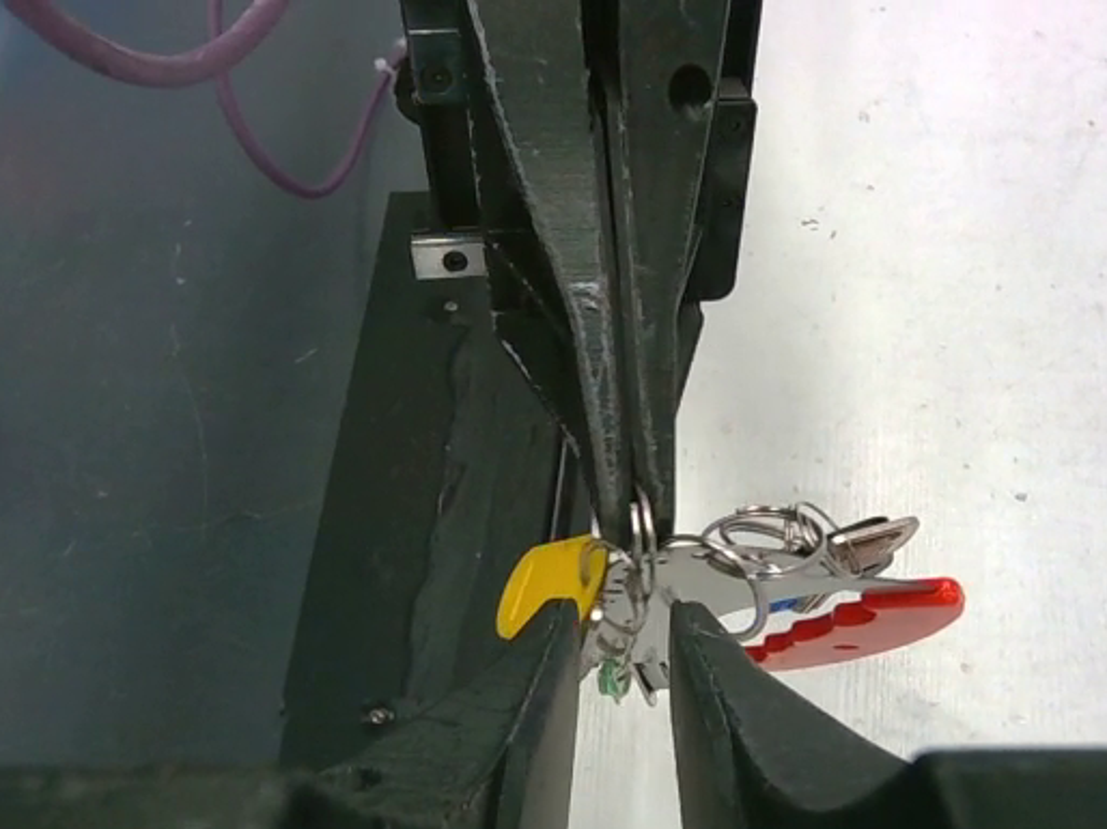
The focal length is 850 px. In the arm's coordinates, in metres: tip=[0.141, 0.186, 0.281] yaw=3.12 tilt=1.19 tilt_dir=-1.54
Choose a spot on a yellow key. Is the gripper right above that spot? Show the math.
Yellow key: at (567, 569)
Spot straight below the gripper: (629, 632)
Gap right in the picture ≈ -0.011 m
Gap up in the picture ≈ 0.013 m
Picture right, in the arm's axes = (cos(yaw), sin(yaw)) = (cos(3.12), sin(3.12)) = (-1.000, 0.022)
Picture up, in the arm's axes = (-sin(yaw), cos(yaw)) = (-0.022, -1.000)
Move = gap right × picture right + gap up × picture up = -0.011 × (-1.000, 0.022) + 0.013 × (-0.022, -1.000) = (0.011, -0.013) m
Target = tip + move = (0.141, 0.186) + (0.011, -0.013) = (0.152, 0.173) m
Length of the move = √(0.011² + (-0.013)²) = 0.017 m
Lined up (within 0.02 m)? 0.017 < 0.02, so yes
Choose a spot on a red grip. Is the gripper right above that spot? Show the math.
Red grip: at (879, 623)
Spot straight below the gripper: (629, 632)
Gap right in the picture ≈ 0.050 m
Gap up in the picture ≈ 0.005 m
Picture right, in the arm's axes = (cos(yaw), sin(yaw)) = (cos(3.12), sin(3.12)) = (-1.000, 0.022)
Picture up, in the arm's axes = (-sin(yaw), cos(yaw)) = (-0.022, -1.000)
Move = gap right × picture right + gap up × picture up = 0.050 × (-1.000, 0.022) + 0.005 × (-0.022, -1.000) = (-0.050, -0.004) m
Target = tip + move = (0.141, 0.186) + (-0.050, -0.004) = (0.091, 0.182) m
Length of the move = √((-0.050)² + (-0.004)²) = 0.050 m
Lined up (within 0.02 m)? 0.050 ≥ 0.02, so no
